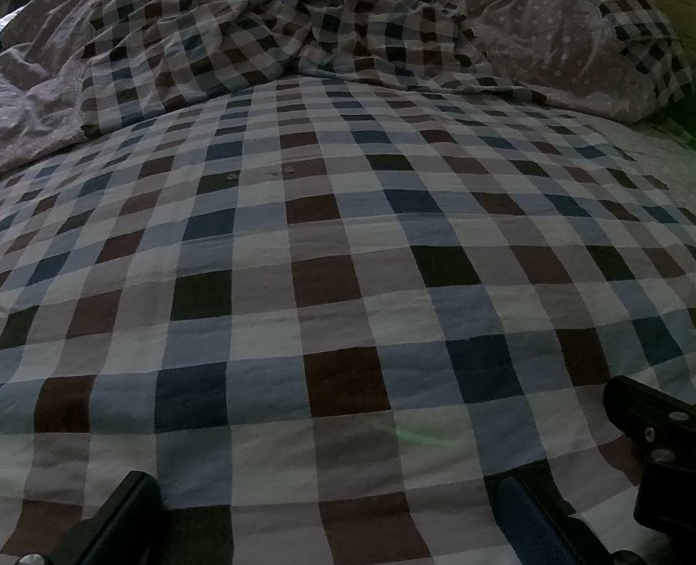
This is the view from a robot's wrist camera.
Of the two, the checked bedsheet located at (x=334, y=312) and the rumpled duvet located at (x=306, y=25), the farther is the rumpled duvet.
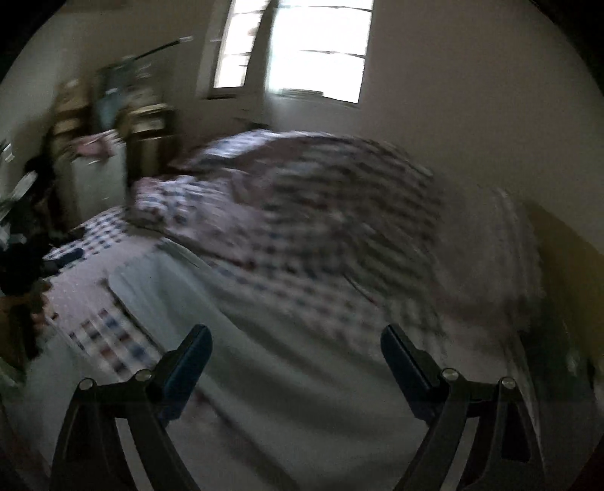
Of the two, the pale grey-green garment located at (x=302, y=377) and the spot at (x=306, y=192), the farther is the spot at (x=306, y=192).
